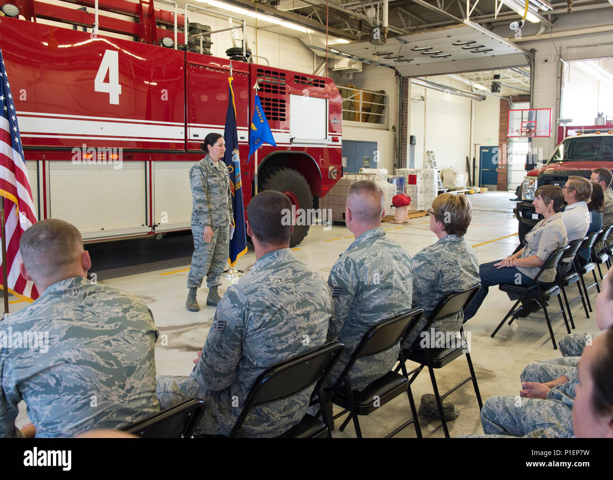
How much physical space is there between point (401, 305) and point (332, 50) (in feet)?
48.5

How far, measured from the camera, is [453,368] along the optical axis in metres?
4.20

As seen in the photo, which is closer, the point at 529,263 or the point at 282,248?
the point at 282,248

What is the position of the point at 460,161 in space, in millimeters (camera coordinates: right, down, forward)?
(8382, -4236, 27969)

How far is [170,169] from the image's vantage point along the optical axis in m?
7.27

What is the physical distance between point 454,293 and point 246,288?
147cm

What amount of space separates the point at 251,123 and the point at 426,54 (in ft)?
34.4

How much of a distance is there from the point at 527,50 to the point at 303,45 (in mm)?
6962

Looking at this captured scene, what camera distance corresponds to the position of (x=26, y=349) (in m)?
1.62

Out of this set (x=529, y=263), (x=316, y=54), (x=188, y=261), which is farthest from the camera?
(x=316, y=54)

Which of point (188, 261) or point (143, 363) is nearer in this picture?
point (143, 363)

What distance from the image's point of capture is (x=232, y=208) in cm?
662

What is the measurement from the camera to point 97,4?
6.41 metres

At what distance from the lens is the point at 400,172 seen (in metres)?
14.6

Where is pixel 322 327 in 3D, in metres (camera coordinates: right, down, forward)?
(0.07, 0.39, 2.31)

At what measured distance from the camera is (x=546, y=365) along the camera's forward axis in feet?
9.35

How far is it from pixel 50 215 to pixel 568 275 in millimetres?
5827

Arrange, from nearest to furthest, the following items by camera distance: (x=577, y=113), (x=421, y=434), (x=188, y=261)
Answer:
(x=421, y=434) < (x=188, y=261) < (x=577, y=113)

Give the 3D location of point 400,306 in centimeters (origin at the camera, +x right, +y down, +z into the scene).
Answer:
(51, 36, 282)

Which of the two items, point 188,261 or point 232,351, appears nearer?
point 232,351

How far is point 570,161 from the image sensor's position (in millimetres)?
9805

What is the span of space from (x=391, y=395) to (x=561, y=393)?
83 centimetres

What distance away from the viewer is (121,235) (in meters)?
6.79
